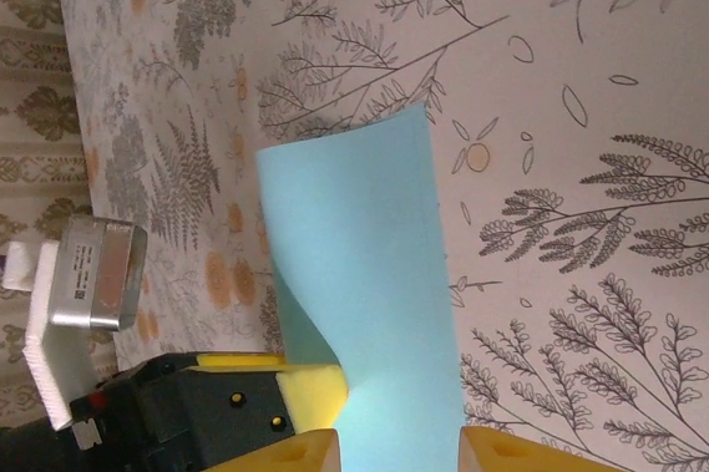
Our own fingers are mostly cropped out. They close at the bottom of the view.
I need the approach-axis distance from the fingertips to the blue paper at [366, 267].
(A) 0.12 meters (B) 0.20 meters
(A) 0.12 meters
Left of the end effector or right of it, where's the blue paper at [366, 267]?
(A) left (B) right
(A) left
